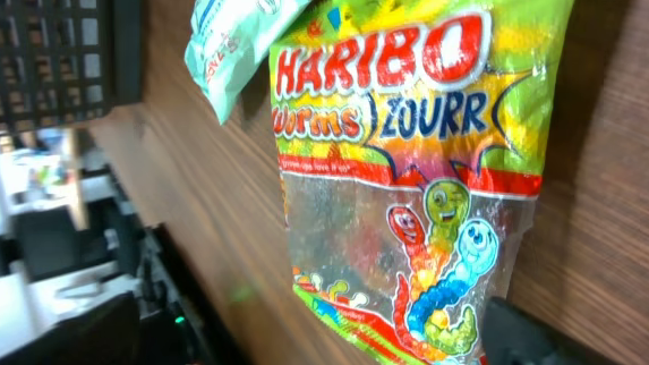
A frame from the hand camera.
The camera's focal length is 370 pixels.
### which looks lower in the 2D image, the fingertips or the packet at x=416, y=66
The fingertips

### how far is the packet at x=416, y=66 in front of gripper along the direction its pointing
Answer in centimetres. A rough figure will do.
6 centimetres

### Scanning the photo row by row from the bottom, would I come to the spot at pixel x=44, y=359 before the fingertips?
Yes

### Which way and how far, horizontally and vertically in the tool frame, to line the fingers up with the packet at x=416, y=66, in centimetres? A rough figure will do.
Right 4 centimetres / up 5 centimetres

